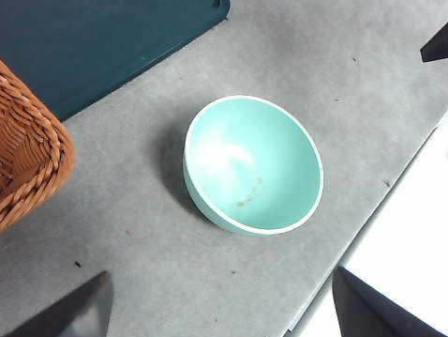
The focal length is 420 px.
Question: The dark tray at (79,22) would end up on which side, left or right, if the picture were turned through 360°?
Answer: Left

Question: Would a gripper entering from the right border of the photo reach the dark tray at (79,22) sooner than one entering from the left border?
Answer: No

